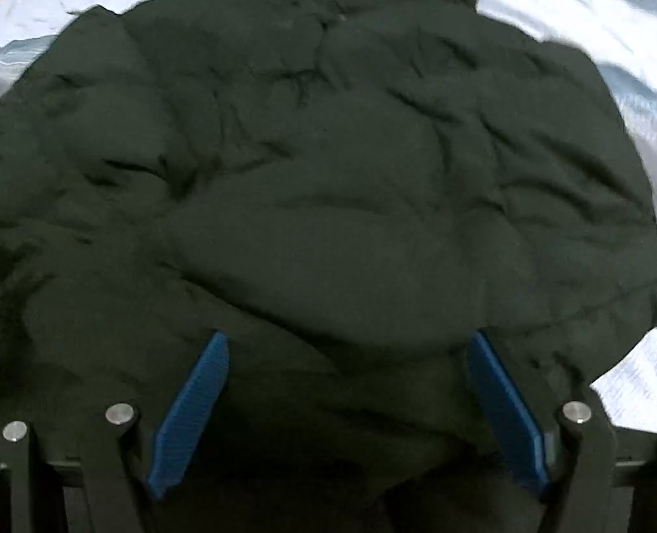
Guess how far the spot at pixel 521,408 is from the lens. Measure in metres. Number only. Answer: 0.074
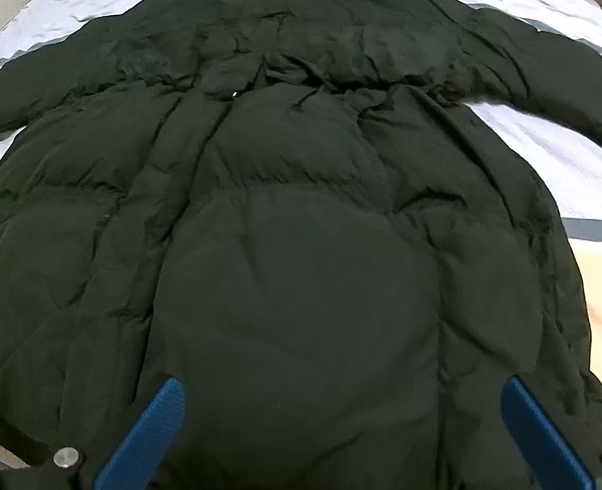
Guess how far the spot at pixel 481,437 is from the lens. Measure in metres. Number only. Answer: 0.150
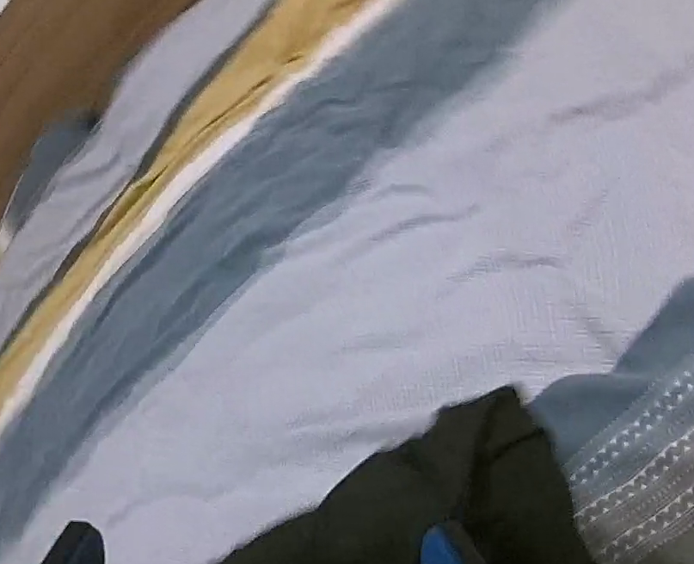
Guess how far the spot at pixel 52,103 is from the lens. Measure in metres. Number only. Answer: 1.058
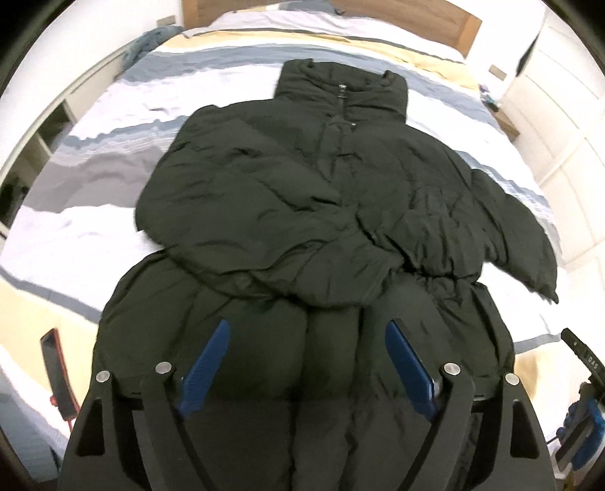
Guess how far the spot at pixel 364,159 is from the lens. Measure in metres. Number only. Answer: 0.334
